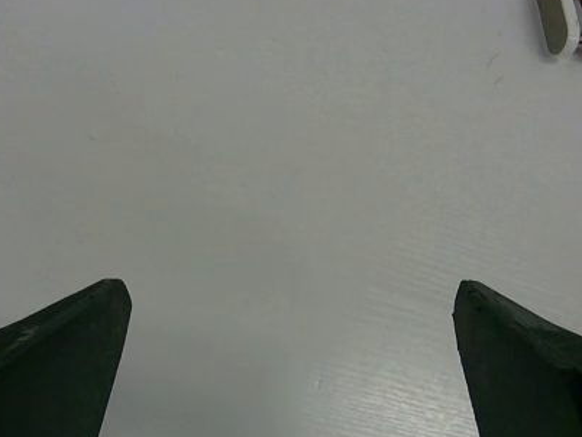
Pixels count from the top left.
Between the spot at pixel (507, 379) and the spot at pixel (226, 71), the one lying at greater depth is the spot at pixel (226, 71).
In this image, the depth of the spot at pixel (90, 155) is roughly 322 mm.
From the look of it, the spot at pixel (445, 31) is 373 mm from the camera.
The range from the camera to the spot at pixel (316, 256) is 314 mm.
From the viewpoint of this photo, the spot at pixel (530, 177) is 344 mm away.
From the spot at pixel (445, 31) to the spot at pixel (316, 256) it is 180 mm.
The distance between the lens and the spot at pixel (406, 31) is 370 mm.
Going straight from the spot at pixel (530, 177) to the spot at pixel (226, 71) covers 198 mm.
